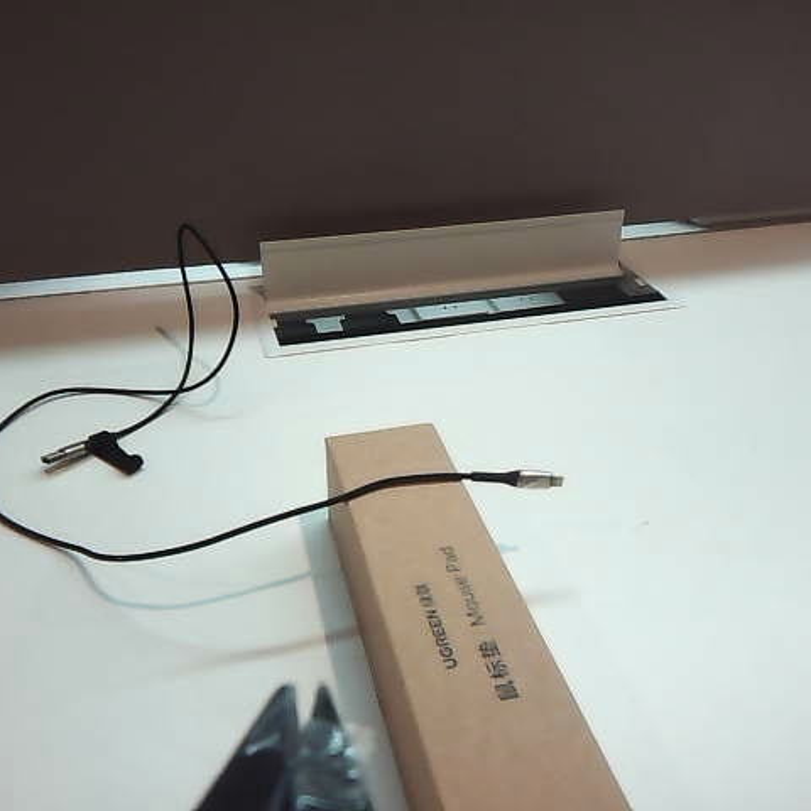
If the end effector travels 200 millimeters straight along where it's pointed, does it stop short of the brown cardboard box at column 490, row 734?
no
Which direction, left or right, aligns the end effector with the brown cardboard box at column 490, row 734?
right
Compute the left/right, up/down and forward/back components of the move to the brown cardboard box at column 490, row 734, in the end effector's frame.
right by 50 millimeters, then down by 171 millimeters, then forward by 132 millimeters
